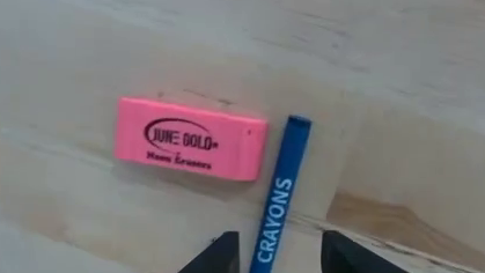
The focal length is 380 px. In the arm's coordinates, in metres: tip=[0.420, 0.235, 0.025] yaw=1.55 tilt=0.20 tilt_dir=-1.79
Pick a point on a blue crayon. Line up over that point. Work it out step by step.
Blue crayon: at (273, 209)
Where the gripper would land: (291, 218)
Offset right in the picture ~ -0.005 m
Offset up in the picture ~ 0.004 m
Picture right, in the arm's axes = (cos(yaw), sin(yaw)) = (cos(1.55), sin(1.55)) = (0.021, 1.000)
Picture up, in the arm's axes = (-sin(yaw), cos(yaw)) = (-1.000, 0.021)
Move = offset right * picture right + offset up * picture up = -0.005 * (0.021, 1.000) + 0.004 * (-1.000, 0.021) = (-0.004, -0.005) m
New position = tip + move = (0.420, 0.235) + (-0.004, -0.005) = (0.416, 0.230) m
Length of the move = sqrt((-0.004)**2 + (-0.005)**2) = 0.006 m
Lined up before moving (within 0.02 m)? 0.006 < 0.02, so yes
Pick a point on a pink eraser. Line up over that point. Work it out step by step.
Pink eraser: at (192, 138)
Where the gripper would land: (291, 218)
Offset right in the picture ~ -0.034 m
Offset up in the picture ~ 0.026 m
Picture right, in the arm's axes = (cos(yaw), sin(yaw)) = (cos(1.55), sin(1.55)) = (0.021, 1.000)
Picture up, in the arm's axes = (-sin(yaw), cos(yaw)) = (-1.000, 0.021)
Move = offset right * picture right + offset up * picture up = -0.034 * (0.021, 1.000) + 0.026 * (-1.000, 0.021) = (-0.027, -0.033) m
New position = tip + move = (0.420, 0.235) + (-0.027, -0.033) = (0.393, 0.202) m
Length of the move = sqrt((-0.027)**2 + (-0.033)**2) = 0.043 m
Lined up before moving (within 0.02 m)? 0.043 >= 0.02, so no
